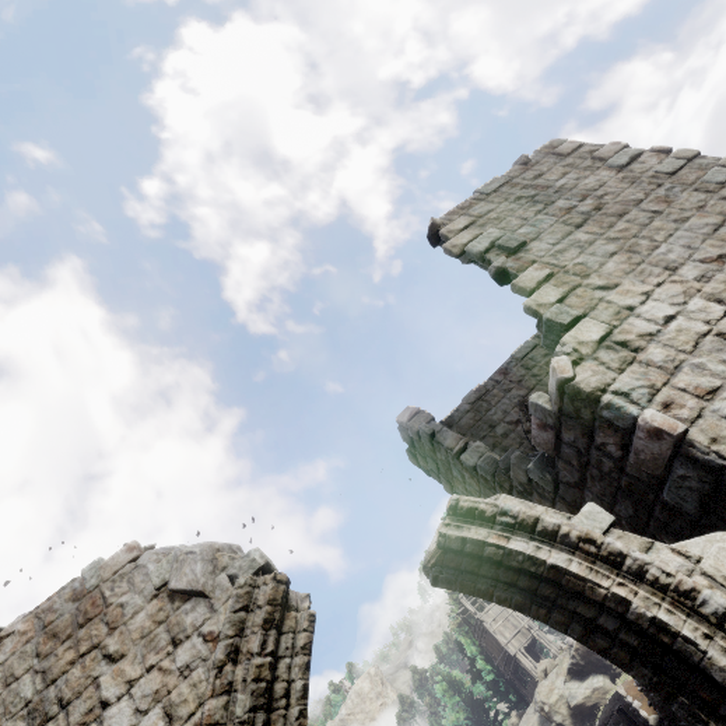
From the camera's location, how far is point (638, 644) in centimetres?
356

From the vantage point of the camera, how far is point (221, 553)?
4889 millimetres

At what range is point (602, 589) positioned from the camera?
12.0 ft

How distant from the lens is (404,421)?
1048 cm

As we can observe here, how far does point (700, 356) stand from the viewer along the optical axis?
501cm

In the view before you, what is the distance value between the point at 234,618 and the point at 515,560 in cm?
256

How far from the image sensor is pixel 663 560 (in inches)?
150

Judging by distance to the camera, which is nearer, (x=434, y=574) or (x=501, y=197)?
(x=434, y=574)

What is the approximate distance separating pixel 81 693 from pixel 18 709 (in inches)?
24.2

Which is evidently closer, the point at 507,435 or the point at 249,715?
the point at 249,715

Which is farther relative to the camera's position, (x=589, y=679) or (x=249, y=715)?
(x=589, y=679)

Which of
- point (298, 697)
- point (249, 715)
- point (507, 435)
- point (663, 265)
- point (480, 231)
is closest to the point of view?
point (249, 715)

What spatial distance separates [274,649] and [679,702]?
318 centimetres

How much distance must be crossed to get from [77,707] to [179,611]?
1040 mm

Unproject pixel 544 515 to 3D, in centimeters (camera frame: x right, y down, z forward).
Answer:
(162, 134, 404)

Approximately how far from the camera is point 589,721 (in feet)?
91.5

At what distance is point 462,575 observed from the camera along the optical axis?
431 cm

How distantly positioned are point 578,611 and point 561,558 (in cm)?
43

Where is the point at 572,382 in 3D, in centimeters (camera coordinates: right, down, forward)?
(245, 21, 521)

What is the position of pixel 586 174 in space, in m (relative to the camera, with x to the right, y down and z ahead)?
(4.30, -3.64, 8.38)

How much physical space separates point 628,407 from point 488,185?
5.87 meters

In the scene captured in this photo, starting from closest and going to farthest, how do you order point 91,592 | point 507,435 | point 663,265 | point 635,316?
point 91,592, point 635,316, point 663,265, point 507,435

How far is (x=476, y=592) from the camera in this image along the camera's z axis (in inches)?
167
